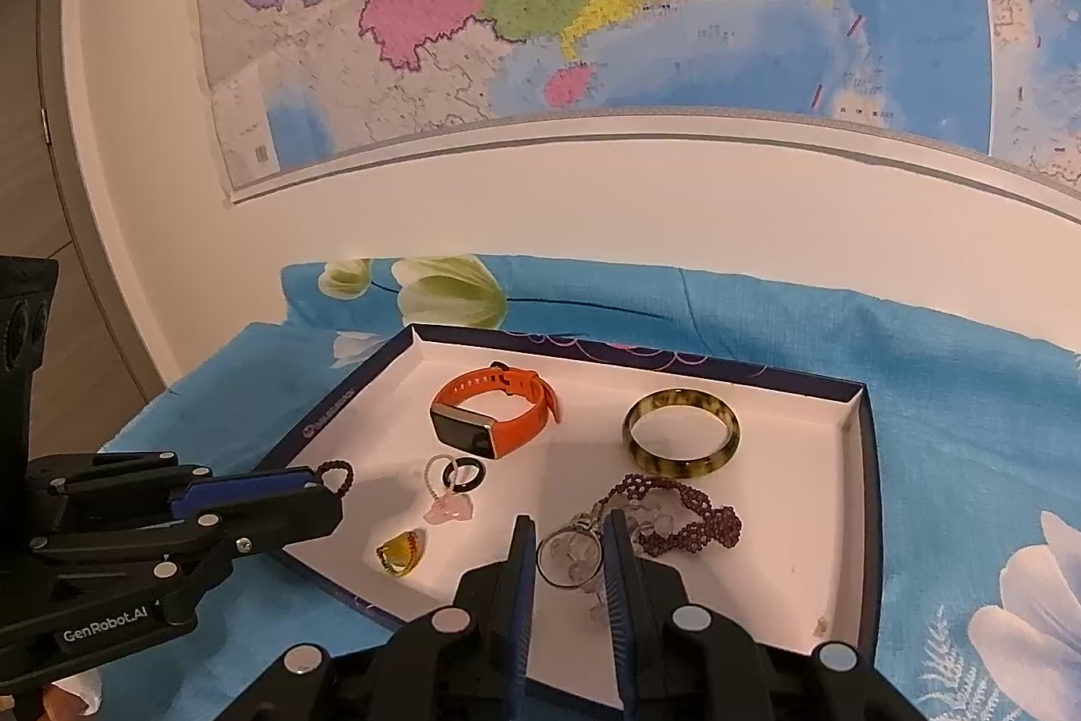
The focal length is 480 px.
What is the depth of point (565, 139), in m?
0.29
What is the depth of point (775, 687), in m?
0.07
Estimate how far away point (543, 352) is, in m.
0.29
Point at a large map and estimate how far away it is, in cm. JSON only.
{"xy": [661, 15], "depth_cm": 21.3}
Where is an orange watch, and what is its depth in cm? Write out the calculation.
Location: (460, 429)
Endpoints: (440, 441), (542, 379)
Size in the image = sqrt((542 - 440)**2 + (441 - 379)**2) = 119 px
Physical size ~ 6.7 cm
Distance from the camera = focal length * physical size / size in the image = 480 * 6.7 / 119 = 27.0 cm
